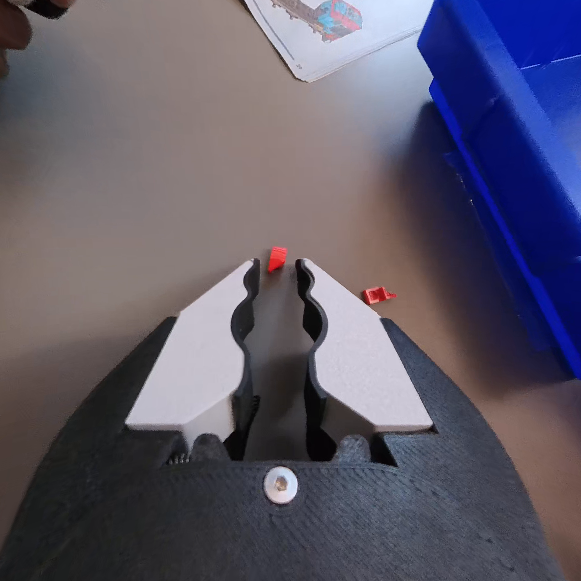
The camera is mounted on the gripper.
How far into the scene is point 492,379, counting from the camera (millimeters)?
It's 149 mm away.
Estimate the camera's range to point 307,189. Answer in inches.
Approximately 6.6 in.
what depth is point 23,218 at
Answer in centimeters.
Depth: 15.4 cm.
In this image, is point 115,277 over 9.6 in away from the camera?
Nope
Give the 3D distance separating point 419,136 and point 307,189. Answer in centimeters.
My estimate is 8.0 cm.
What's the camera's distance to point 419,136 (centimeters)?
18.1 cm, roughly.
